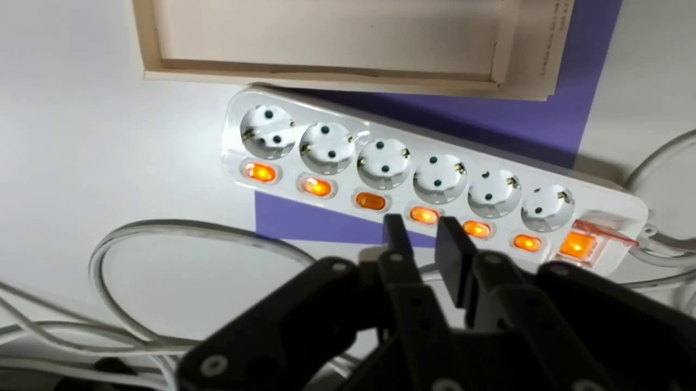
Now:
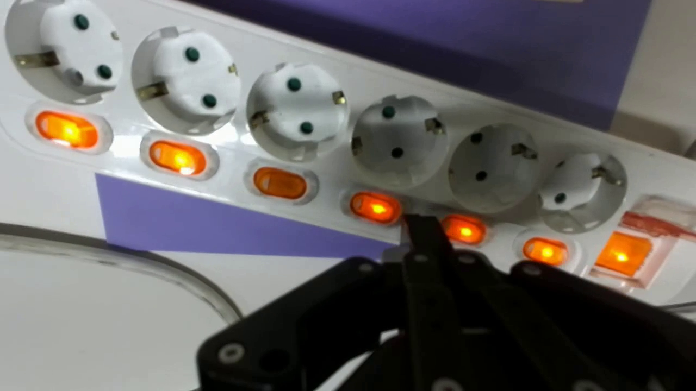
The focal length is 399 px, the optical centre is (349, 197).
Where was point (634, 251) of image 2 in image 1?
[584, 244]
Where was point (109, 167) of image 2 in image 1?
[278, 192]
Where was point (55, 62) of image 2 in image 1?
[252, 134]
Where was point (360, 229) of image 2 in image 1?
[415, 228]
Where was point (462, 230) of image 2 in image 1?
[476, 229]
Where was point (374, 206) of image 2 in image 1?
[424, 214]
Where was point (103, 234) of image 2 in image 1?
[254, 228]
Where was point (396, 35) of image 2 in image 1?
[437, 113]
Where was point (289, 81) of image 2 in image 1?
[377, 143]
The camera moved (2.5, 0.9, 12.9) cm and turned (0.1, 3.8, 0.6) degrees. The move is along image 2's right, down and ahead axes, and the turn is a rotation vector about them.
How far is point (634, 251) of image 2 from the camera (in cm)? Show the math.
In image 1: (584, 244)
Lens distortion: small
Without the rotation = (584, 244) rotated by (-0.1, -3.8, -0.6) degrees = (550, 241)
Disparity in x = 550 − 634 = -84 px
Pixels from centre = 550 − 349 = 201 px
Depth = (focal length × move right − pixels from centre × move ahead) ÷ disparity = (399 × 2.5 − 201 × 12.9) ÷ (-84) = (997.5 − 2592.9) ÷ (-84) = -1595.4 ÷ (-84) = 19.0 cm
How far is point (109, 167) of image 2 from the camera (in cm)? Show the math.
In image 1: (278, 192)
Lens distortion: small
Without the rotation = (278, 192) rotated by (-0.1, -3.8, -0.6) degrees = (250, 194)
Disparity in x = 250 − 109 = 141 px
Pixels from centre = 250 − 349 = -99 px
Depth = (focal length × move right − pixels from centre × move ahead) ÷ disparity = (399 × 2.5 − (-99) × 12.9) ÷ 141 = (997.5 − (-1277.1)) ÷ 141 = 2274.6 ÷ 141 = 16.1 cm
